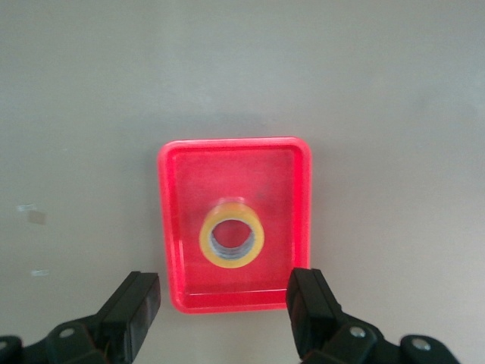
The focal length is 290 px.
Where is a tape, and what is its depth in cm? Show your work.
Location: (221, 255)
Endpoints: (231, 202), (231, 268)
Span in pixels = 268 - 202 = 66 px
Actual span ≈ 11.7 cm
Distance = focal length * actual span / span in pixels = 290 * 11.7 / 66 = 51.4 cm
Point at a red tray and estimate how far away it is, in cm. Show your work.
Location: (260, 174)
Endpoints: (233, 138), (239, 310)
Span in pixels = sqrt((239 - 233)^2 + (310 - 138)^2) = 172 px
Actual span ≈ 33.0 cm
Distance = focal length * actual span / span in pixels = 290 * 33.0 / 172 = 55.6 cm
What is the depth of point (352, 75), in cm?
51.1
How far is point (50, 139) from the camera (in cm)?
51.1
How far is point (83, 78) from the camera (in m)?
0.492
